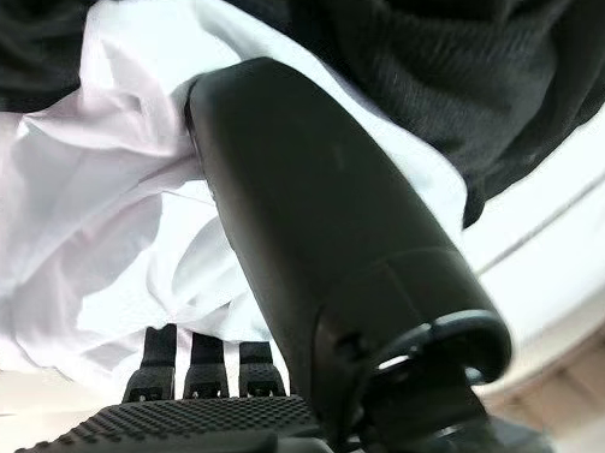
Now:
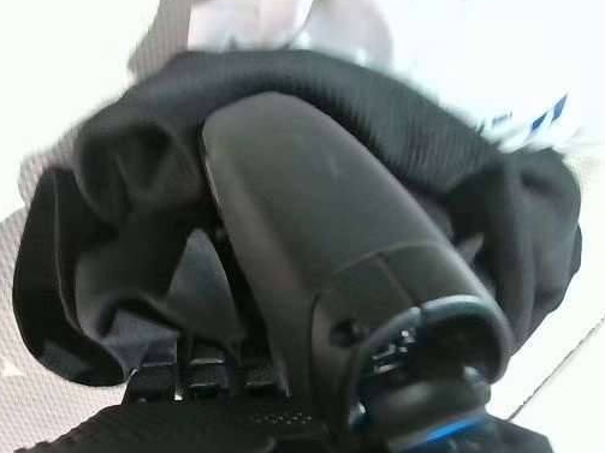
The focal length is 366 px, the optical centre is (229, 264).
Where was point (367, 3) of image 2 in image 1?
out of view
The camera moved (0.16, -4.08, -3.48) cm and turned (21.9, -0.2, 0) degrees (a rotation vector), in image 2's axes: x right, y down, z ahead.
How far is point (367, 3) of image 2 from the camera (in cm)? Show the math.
In image 1: out of view, so can't triangulate
Depth ~ 12.1 cm
